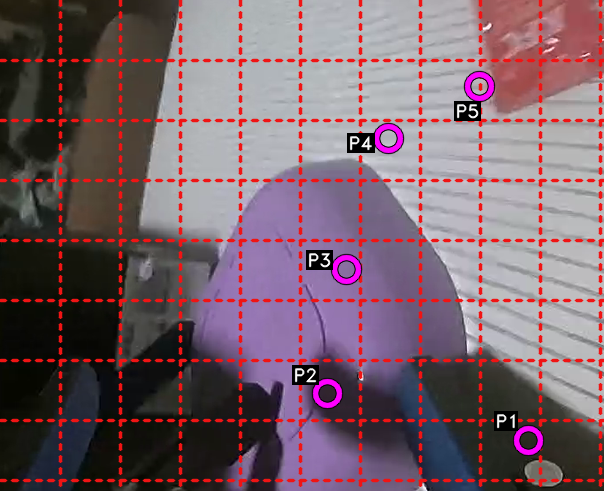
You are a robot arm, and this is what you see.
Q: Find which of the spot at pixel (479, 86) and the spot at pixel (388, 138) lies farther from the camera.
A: the spot at pixel (388, 138)
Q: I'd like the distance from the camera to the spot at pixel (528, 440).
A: 11.3 centimeters
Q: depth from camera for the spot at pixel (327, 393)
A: 14.7 centimeters
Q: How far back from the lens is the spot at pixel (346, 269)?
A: 15.5 centimeters
